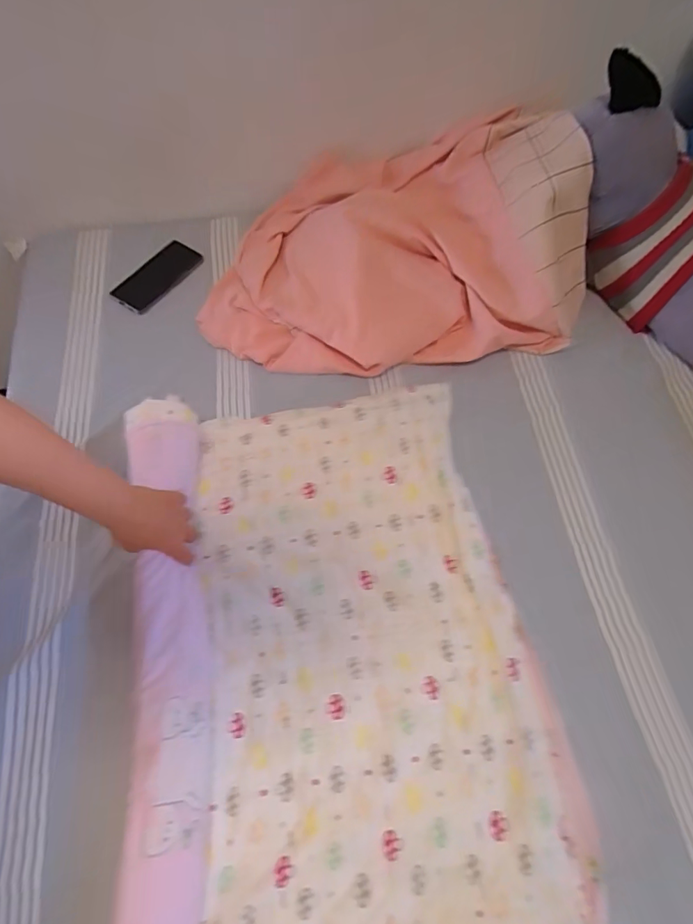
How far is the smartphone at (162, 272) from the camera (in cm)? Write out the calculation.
Edges: (122, 305), (191, 248)
Real span across the view ≈ 16.3 cm
Span in pixels = √((191 - 122)² + (305 - 248)²) = 89 px
Focal length ≈ 470 px
Depth = focal length · real span / span in pixels = 470 · 16.3 / 89 = 86.1 cm
